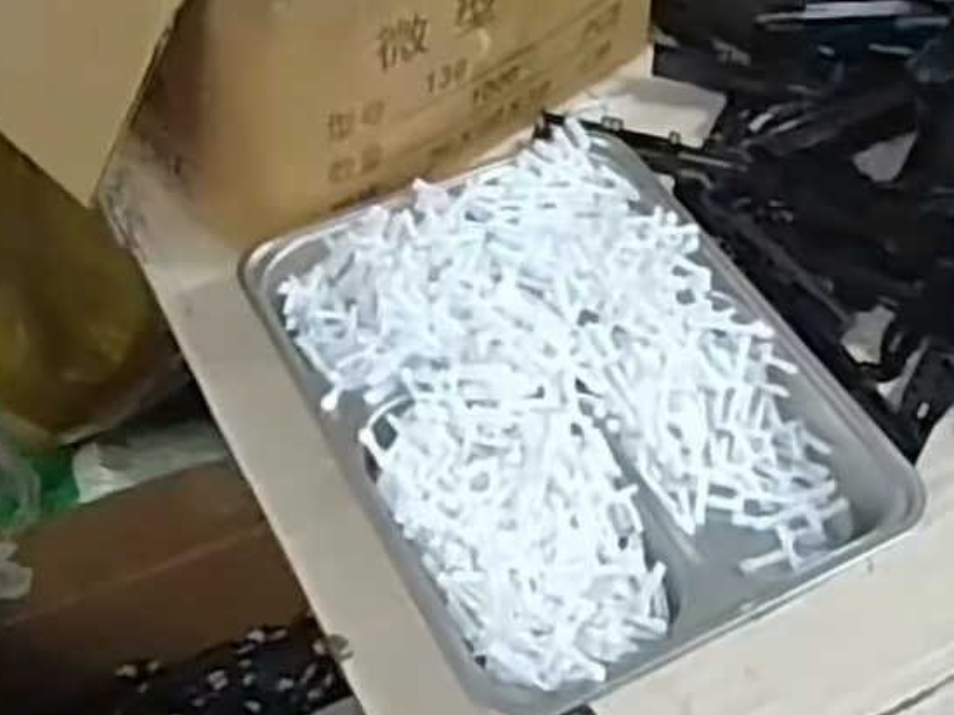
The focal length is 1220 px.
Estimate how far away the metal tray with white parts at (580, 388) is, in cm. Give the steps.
Opposite edges: (414, 184), (675, 657)
True span ≈ 24.9 cm
Span in the image = √((675 − 414)² + (657 − 184)²) = 540 px
Distance = focal length × true span ÷ span in the image = 1220 × 24.9 ÷ 540 = 56.3 cm
